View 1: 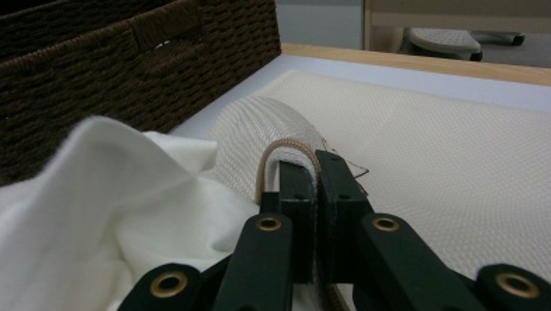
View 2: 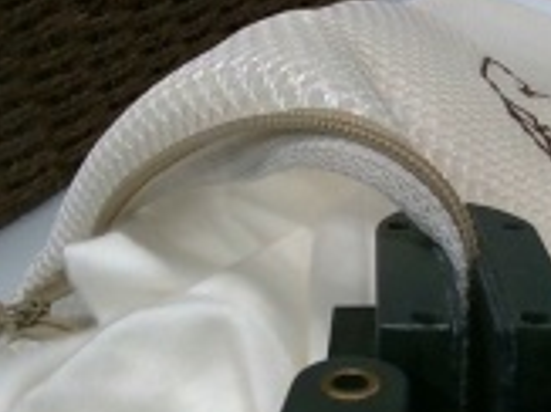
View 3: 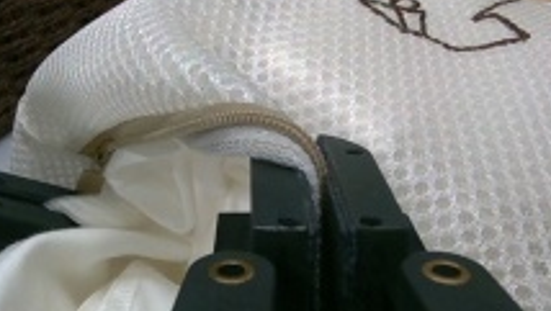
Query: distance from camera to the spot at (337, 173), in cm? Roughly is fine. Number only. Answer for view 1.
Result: 9
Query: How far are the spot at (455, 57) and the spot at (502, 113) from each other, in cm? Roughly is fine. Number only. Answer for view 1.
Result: 143
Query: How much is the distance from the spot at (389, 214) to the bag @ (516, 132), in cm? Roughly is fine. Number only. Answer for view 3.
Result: 6
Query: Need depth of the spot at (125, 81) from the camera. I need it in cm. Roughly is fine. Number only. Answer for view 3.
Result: 14
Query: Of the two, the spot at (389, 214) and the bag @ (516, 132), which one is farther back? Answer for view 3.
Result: bag @ (516, 132)
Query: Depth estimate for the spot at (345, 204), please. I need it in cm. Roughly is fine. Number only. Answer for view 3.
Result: 9
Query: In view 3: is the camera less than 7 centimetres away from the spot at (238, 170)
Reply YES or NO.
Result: NO
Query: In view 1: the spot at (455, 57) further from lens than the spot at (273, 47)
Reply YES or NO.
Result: YES
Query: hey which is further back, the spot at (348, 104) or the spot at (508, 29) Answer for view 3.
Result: spot at (508, 29)
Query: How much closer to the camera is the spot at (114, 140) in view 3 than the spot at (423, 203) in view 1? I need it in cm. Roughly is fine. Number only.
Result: 4
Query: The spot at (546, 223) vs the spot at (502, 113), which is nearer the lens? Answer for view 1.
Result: spot at (546, 223)
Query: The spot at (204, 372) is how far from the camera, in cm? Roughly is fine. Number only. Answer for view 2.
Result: 14
